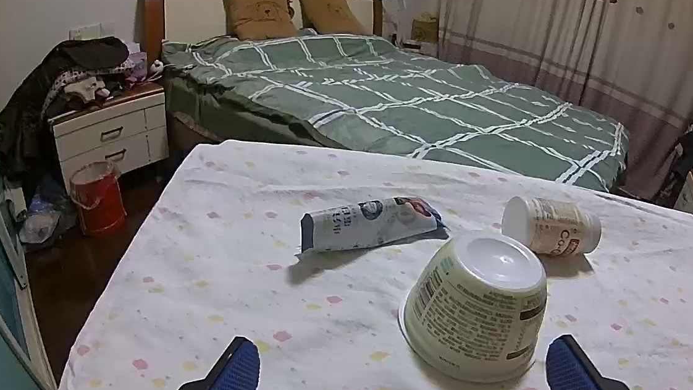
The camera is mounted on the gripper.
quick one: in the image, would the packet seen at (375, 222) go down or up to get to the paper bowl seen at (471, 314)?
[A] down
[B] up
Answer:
A
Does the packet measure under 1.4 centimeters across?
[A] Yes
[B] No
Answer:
B
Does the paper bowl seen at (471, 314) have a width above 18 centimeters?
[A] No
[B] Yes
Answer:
A
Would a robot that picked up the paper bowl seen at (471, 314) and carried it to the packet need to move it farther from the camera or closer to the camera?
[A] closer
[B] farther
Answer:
B
